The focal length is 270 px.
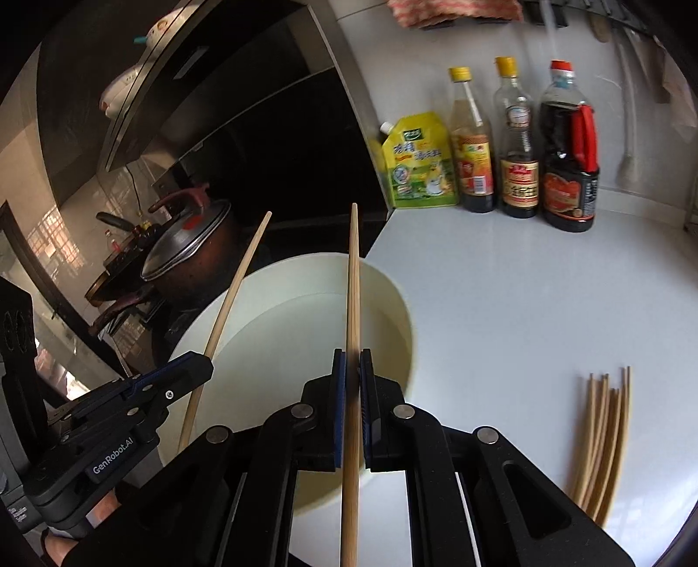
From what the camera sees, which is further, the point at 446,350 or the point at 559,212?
the point at 559,212

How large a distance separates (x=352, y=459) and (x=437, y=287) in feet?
0.86

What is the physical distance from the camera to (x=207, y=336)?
0.32 m

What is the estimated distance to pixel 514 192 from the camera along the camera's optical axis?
33.6 centimetres

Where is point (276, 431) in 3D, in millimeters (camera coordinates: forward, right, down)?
(68, -21, 38)

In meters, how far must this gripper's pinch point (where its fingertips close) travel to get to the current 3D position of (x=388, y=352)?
0.13

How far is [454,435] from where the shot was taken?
0.07 meters

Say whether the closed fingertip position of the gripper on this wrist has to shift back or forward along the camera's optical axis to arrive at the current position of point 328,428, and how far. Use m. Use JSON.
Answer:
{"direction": "back", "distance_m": 0.055}

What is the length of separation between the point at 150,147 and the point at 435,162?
882mm

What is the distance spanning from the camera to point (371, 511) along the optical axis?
6.72 inches

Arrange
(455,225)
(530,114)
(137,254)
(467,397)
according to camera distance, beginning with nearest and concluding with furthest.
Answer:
1. (467,397)
2. (530,114)
3. (455,225)
4. (137,254)

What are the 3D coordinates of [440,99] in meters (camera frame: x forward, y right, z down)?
(0.341, 0.151, -0.335)

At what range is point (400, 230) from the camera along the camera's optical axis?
1.445 feet

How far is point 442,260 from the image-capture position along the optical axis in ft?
1.17

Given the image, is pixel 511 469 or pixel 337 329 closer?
pixel 511 469

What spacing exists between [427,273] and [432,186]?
19.4cm

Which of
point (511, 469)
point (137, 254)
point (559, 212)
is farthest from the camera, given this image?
point (137, 254)

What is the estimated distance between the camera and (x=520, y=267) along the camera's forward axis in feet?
0.97

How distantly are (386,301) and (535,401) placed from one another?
17.7 cm

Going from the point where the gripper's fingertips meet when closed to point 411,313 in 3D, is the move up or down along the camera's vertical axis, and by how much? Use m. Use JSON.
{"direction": "up", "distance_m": 0.025}

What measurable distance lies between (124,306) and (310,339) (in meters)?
0.34

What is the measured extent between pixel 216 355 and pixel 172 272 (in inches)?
5.19

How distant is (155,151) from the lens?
611 mm

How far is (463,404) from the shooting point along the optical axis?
8.41 inches

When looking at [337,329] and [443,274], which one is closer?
[337,329]

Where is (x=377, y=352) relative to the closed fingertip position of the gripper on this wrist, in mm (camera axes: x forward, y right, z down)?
(129, 25, 16)

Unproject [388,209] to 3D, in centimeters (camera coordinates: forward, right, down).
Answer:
(47.9, 7.1, -16.6)
